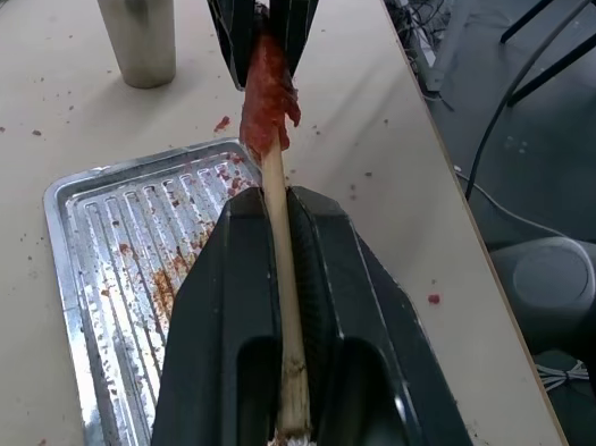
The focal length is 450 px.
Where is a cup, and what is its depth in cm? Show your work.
Location: (140, 20)
Endpoints: (106, 25), (174, 23)
Apparent span = sqrt((174 - 106)**2 + (25 - 23)**2) = 68 px
True span ~ 5.0 cm
Distance = focal length * true span / apparent span = 450 * 5.0 / 68 = 33.1 cm
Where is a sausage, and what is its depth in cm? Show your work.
Location: (266, 100)
Endpoints: (247, 81), (293, 87)
Apparent span = sqrt((293 - 247)**2 + (87 - 81)**2) = 46 px
True span ~ 1.3 cm
Distance = focal length * true span / apparent span = 450 * 1.3 / 46 = 12.7 cm
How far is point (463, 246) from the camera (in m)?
0.253
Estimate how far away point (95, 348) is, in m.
0.211
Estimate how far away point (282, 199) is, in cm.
9.3
